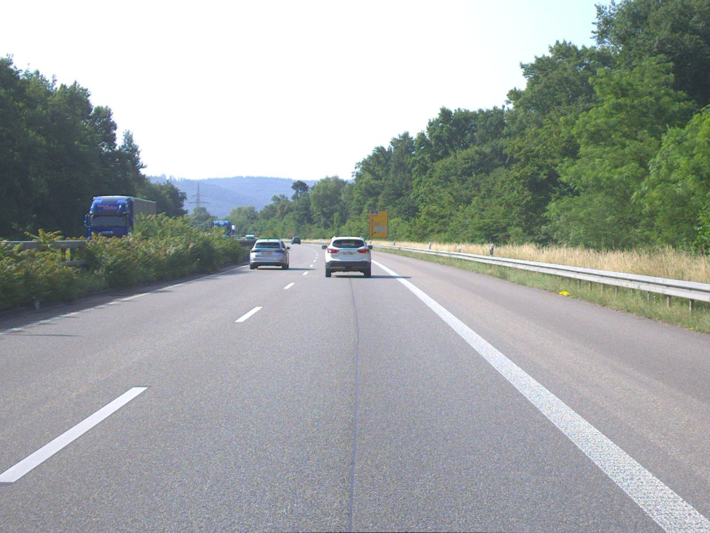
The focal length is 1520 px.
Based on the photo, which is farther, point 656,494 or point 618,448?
point 618,448

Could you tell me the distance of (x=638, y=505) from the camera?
8841 mm

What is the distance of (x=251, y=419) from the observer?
41.8 ft

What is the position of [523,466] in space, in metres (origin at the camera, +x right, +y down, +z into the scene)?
(1.14, 1.34, 10.29)

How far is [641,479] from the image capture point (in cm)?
982

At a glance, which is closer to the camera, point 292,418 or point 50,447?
point 50,447

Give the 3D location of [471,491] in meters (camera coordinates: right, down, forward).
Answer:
(0.71, 1.36, 9.29)

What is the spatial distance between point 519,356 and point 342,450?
9.28 metres

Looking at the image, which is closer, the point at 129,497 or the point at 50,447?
the point at 129,497

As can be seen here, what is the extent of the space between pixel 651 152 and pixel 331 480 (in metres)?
61.3

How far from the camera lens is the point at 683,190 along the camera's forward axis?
55042 mm

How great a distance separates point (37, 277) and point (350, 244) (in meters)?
27.9

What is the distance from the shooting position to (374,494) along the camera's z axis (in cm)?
922

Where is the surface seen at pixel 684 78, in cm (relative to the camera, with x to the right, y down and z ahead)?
(1595, -900, 7322)

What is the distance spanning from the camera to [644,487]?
9.56 meters

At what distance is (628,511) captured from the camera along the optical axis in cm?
865

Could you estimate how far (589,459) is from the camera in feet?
35.0

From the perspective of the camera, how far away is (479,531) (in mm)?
8040

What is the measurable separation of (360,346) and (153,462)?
11.0 meters

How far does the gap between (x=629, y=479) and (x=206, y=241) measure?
54.3m

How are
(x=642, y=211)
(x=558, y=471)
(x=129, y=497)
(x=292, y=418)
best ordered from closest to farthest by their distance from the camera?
(x=129, y=497)
(x=558, y=471)
(x=292, y=418)
(x=642, y=211)

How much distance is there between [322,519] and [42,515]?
155 cm

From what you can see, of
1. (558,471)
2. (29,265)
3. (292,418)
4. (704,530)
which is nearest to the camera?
(704,530)
